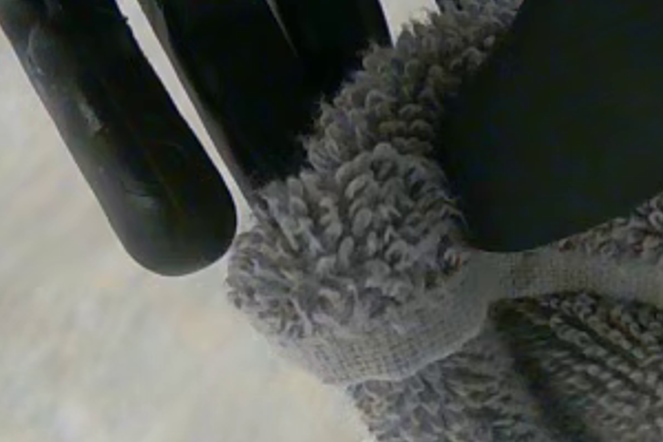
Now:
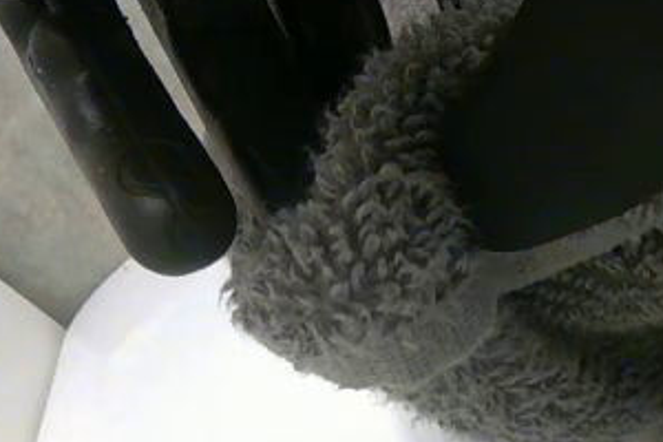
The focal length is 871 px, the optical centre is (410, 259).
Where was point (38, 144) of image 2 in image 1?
out of view
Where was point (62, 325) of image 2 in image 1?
out of view
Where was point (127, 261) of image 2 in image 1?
out of view
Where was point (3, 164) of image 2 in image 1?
out of view
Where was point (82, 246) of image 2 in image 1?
out of view
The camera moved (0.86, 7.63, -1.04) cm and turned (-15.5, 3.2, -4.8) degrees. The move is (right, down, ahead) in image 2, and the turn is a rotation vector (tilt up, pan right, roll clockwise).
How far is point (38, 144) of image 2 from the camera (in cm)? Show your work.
In image 1: out of view, so can't triangulate
Depth ≈ 65.8 cm
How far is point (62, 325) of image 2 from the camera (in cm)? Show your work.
In image 1: out of view, so can't triangulate
Depth ≈ 71.8 cm
